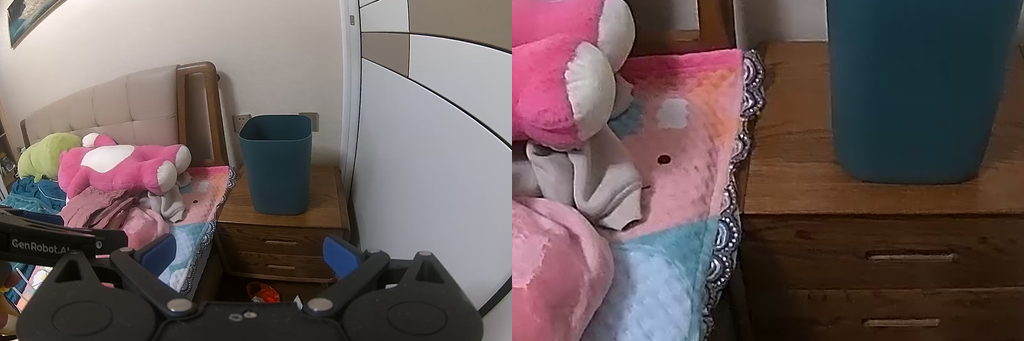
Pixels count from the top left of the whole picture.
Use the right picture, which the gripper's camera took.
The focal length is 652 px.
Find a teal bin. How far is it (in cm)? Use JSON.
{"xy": [924, 44], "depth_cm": 67.8}
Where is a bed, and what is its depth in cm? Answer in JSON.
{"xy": [659, 227], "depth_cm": 76.1}
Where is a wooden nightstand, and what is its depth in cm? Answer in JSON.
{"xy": [911, 227], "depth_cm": 84.6}
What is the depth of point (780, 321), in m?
0.991
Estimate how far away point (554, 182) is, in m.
0.708
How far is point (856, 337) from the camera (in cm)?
104.4
